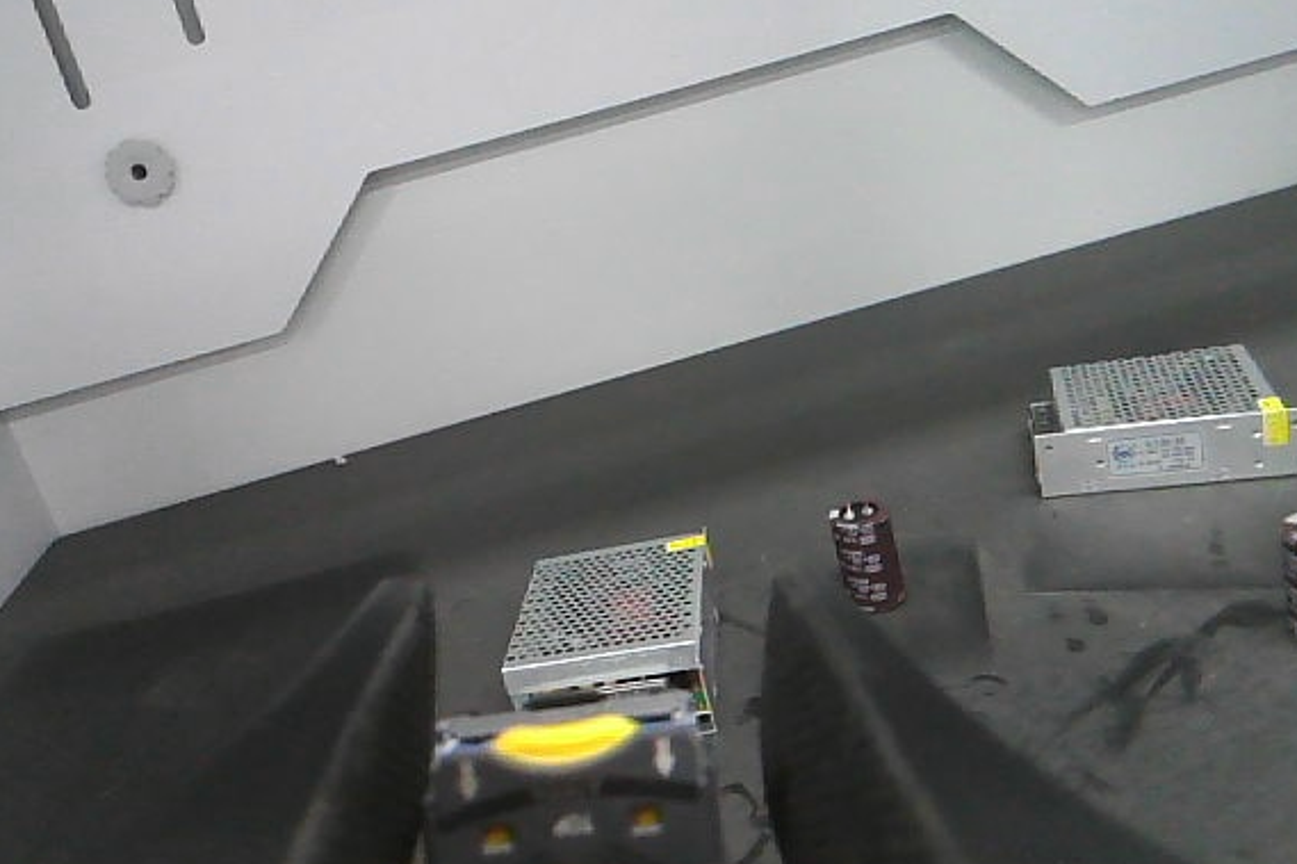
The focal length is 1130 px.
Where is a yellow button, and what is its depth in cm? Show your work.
Pixel: (570, 744)
Edges: (498, 752), (631, 735)
Size in the image = sqrt((631 - 498)**2 + (752 - 735)**2) = 134 px
Real size ~ 1.3 cm
Depth = focal length * real size / size in the image = 1130 * 1.3 / 134 = 11.0 cm
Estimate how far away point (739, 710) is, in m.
0.528
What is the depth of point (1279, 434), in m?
0.585
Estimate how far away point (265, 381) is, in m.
0.984
